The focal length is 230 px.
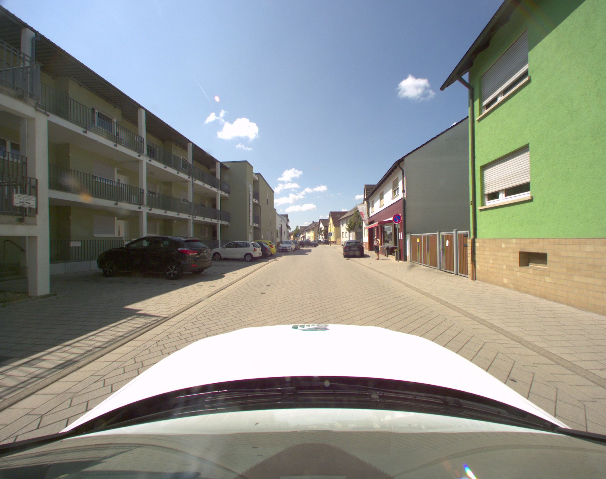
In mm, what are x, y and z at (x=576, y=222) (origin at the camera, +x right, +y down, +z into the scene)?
(5435, -315, 4569)

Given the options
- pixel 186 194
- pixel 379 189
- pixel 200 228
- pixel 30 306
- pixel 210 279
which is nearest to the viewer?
pixel 30 306

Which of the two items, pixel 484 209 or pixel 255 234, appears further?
pixel 255 234

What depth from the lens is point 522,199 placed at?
227 inches

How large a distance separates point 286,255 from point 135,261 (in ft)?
48.2

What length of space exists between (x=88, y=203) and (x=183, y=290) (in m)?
8.15

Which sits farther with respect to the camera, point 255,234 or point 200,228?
point 255,234

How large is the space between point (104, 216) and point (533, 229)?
1875 centimetres

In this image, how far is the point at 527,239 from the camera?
562 cm

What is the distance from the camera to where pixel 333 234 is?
66898 mm

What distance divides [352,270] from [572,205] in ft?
24.1

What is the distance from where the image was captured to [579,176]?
4.50 metres

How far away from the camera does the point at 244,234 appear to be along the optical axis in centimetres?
2522

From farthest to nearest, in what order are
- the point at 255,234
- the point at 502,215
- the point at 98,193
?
the point at 255,234, the point at 98,193, the point at 502,215

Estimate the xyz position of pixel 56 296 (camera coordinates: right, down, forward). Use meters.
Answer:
(-6.54, 1.51, 5.91)

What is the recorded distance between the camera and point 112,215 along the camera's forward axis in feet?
43.7

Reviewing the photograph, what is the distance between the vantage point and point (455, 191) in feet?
46.3

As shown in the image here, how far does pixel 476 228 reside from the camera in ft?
25.0

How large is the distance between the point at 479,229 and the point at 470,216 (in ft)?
2.07

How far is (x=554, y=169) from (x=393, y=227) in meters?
12.6

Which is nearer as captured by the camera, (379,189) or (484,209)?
(484,209)

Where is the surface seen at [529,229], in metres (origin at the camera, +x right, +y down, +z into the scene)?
(5.54, -0.21, 5.64)

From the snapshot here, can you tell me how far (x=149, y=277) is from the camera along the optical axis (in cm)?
904
